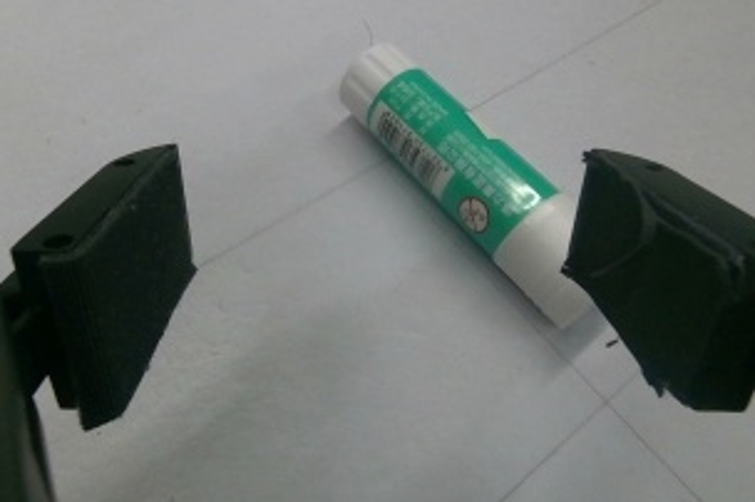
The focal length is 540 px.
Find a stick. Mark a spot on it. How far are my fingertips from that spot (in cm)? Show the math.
Where the fingertips would meet: at (369, 208), depth ≈ 10.8 cm
Stick: at (465, 182), depth ≈ 14.2 cm
Ahead = object depth − fingertip depth = 14.2 − 10.8 = 3.4 cm
Right of the fingertips ≈ 2.7 cm
Down from the fingertips ≈ -0.8 cm
Distance = √(ahead² + right² + down²) = √(3.4² + 2.7² + (-0.8)²) = 4.4 cm
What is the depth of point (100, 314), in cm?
7.4
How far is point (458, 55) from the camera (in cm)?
19.6
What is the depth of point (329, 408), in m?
0.131
